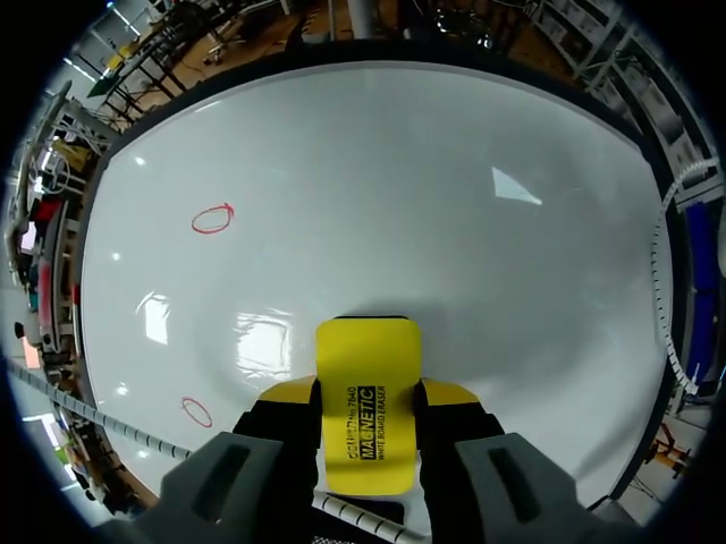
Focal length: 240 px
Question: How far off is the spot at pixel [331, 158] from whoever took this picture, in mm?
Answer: 143

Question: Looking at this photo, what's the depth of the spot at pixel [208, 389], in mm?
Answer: 138

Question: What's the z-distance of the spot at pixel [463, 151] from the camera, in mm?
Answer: 136

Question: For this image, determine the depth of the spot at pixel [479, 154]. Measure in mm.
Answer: 135

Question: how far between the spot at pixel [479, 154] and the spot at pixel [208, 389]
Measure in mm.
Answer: 260

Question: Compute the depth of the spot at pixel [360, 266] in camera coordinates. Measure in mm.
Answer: 135

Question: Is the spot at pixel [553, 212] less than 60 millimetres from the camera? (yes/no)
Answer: No.

